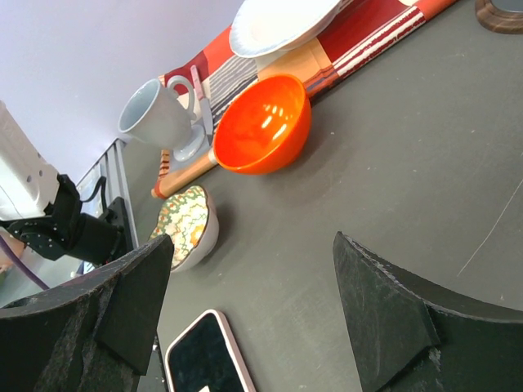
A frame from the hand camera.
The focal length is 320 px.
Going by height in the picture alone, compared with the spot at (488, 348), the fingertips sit higher.
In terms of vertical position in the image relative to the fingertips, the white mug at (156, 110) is further up.
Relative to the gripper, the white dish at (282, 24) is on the right.
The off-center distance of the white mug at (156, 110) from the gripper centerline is 13 centimeters left.
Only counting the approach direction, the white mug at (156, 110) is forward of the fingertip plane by 26 centimeters.
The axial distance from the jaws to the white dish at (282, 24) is 39 centimeters.
